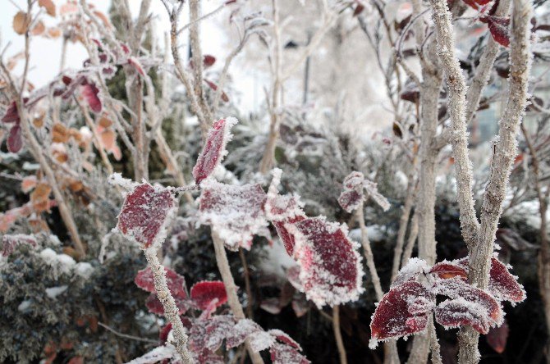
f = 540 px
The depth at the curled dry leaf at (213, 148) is 294 mm.
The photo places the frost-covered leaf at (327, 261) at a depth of 276 mm.
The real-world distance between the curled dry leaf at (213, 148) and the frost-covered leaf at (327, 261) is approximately 86 mm.
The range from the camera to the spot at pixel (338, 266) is 275 mm.
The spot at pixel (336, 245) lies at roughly 279 mm from the camera.
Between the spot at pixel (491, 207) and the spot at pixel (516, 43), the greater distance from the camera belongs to the spot at pixel (491, 207).
